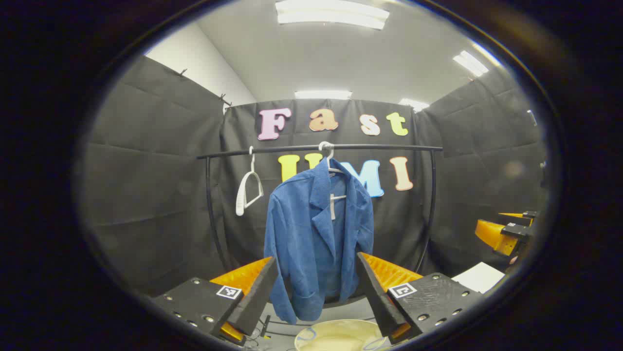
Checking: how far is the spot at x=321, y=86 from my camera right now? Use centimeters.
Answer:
230.1 cm
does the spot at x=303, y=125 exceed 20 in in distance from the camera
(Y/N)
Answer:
Y
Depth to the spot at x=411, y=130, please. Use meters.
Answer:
0.997 m
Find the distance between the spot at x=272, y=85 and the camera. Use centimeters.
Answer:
205.7 cm
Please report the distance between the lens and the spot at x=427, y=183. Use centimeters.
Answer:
89.3 cm
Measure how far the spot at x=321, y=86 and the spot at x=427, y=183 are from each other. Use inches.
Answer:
96.2 in
